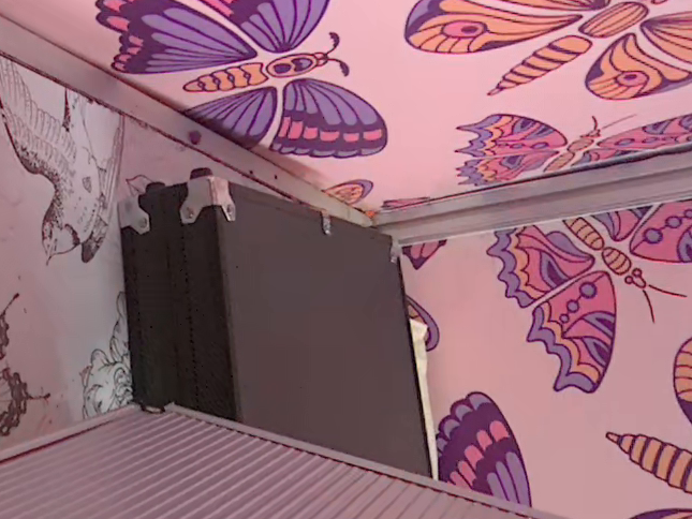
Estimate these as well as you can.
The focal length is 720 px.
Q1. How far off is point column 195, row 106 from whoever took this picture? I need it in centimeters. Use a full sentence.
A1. In camera coordinates, point column 195, row 106 has a depth of 51.0 centimeters.

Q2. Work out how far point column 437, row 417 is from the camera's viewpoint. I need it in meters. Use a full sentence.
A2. The z-distance from the camera to point column 437, row 417 is 0.860 meters.

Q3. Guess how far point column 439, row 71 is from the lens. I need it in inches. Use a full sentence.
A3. Point column 439, row 71 sits 21.2 inches from the camera.

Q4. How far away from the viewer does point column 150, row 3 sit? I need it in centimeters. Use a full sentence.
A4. The z-distance from the camera to point column 150, row 3 is 38.1 centimeters.

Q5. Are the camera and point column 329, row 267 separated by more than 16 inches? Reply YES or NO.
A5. YES

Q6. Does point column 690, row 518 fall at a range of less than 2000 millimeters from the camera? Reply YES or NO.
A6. YES

